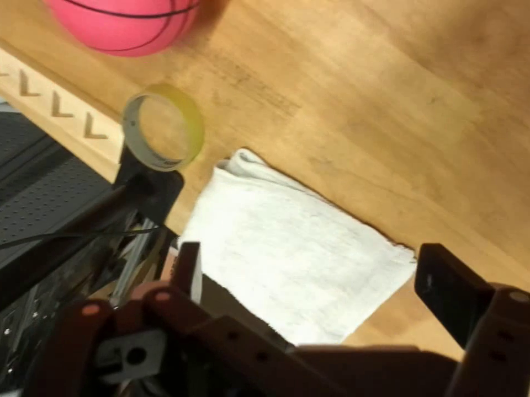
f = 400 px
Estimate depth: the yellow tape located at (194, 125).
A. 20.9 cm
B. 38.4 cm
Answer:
B.
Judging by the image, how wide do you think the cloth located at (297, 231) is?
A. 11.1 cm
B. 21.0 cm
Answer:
B.
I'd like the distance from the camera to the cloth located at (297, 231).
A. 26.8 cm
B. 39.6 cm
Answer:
B.
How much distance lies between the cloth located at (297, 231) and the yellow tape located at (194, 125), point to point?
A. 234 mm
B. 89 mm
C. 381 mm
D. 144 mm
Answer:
D.
